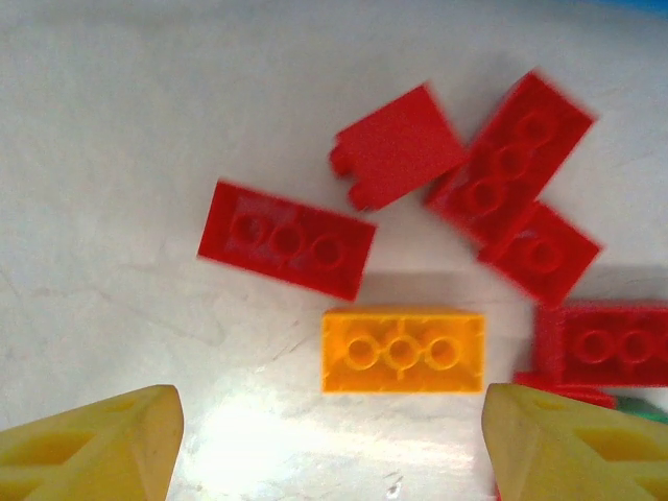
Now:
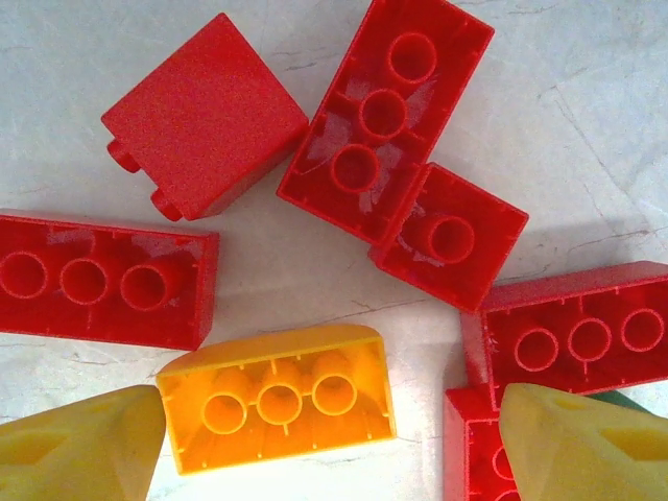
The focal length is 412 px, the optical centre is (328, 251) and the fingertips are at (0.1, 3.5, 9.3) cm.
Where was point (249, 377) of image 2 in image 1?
[381, 332]
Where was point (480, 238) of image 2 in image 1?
[565, 259]
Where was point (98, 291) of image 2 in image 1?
[295, 249]
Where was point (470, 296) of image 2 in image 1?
[551, 298]
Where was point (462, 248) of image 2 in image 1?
[551, 264]
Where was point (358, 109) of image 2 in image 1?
[494, 157]
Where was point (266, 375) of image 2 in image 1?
[395, 331]
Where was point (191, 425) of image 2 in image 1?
[337, 357]
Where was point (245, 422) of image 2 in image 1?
[375, 362]
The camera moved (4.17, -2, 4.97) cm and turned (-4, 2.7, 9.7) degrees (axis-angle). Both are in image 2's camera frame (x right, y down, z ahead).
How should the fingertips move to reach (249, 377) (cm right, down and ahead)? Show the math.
Same point in image 1: (381, 332)
Lens distortion: small
Corrected for the turn = (381, 332) rotated by (4, -2.7, -9.7) degrees = (371, 294)
Shift in x = 371 - 249 = 122 px
Pixels from centre = 371 - 328 = 43 px
Depth = (focal length * move right - pixels from centre * move ahead) / shift = (412 * 4.17 - 43 * 4.97) / 122 = (1718.04 - 213.71) / 122 = 1504.33 / 122 = 12.3 cm
Right of the camera = (x - centre x) * depth / focal length = (249 - 328) * 12.3 / 412 = -2.4 cm
Down from the camera = (y - centre y) * depth / focal length = (377 - 251) * 12.3 / 412 = 3.8 cm
From the fingertips = (right, down, depth) - fingertips = (-2.4, 3.8, 12.3) - (0.1, 3.5, 9.3) = (-2.5, 0.3, 3.0) cm
Between the fingers? no
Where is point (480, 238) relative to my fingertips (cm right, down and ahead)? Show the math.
Same point in image 1: (565, 259)
Lens distortion: small
Corrected for the turn = (565, 259) rotated by (4, -2.7, -9.7) degrees = (536, 193)
Shift in x = 536 - 480 = 56 px
Pixels from centre = 536 - 328 = 208 px
Depth = (focal length * move right - pixels from centre * move ahead) / shift = (412 * 4.17 - 208 * 4.97) / 56 = (1718.04 - 1033.76) / 56 = 684.28 / 56 = 12.2 cm
Right of the camera = (x - centre x) * depth / focal length = (480 - 328) * 12.2 / 412 = 4.5 cm
Down from the camera = (y - centre y) * depth / focal length = (238 - 251) * 12.2 / 412 = -0.4 cm
From the fingertips = (right, down, depth) - fingertips = (4.5, -0.4, 12.2) - (0.1, 3.5, 9.3) = (4.4, -3.9, 2.9) cm
Between the fingers? no
